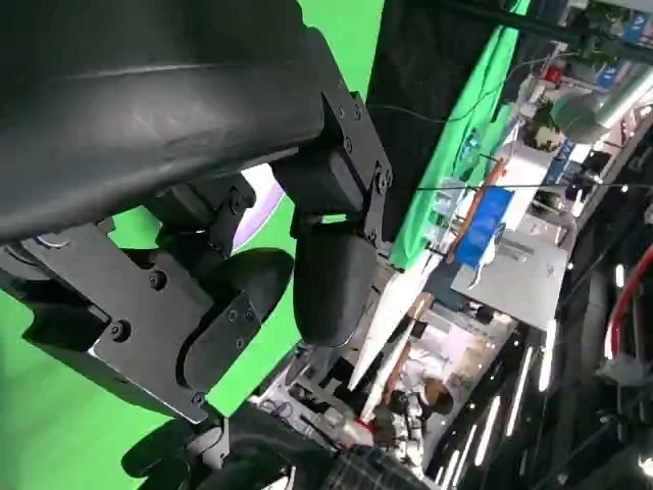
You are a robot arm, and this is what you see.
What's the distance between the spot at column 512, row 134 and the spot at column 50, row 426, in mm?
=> about 1855 millimetres
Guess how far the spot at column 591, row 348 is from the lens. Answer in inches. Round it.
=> about 198 inches
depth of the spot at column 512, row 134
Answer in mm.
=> about 1743 millimetres
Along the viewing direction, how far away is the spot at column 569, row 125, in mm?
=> about 1396 millimetres
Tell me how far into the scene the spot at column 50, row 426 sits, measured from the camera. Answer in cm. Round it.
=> about 34 centimetres
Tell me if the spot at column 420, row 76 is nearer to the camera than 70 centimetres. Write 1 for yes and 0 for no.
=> 0
